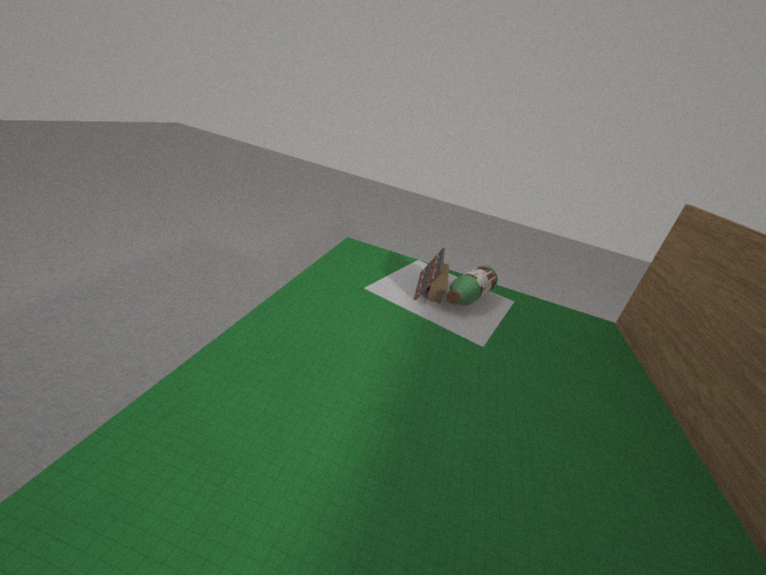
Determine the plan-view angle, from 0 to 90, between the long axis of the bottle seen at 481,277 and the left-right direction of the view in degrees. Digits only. 54
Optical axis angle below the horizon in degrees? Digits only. 26
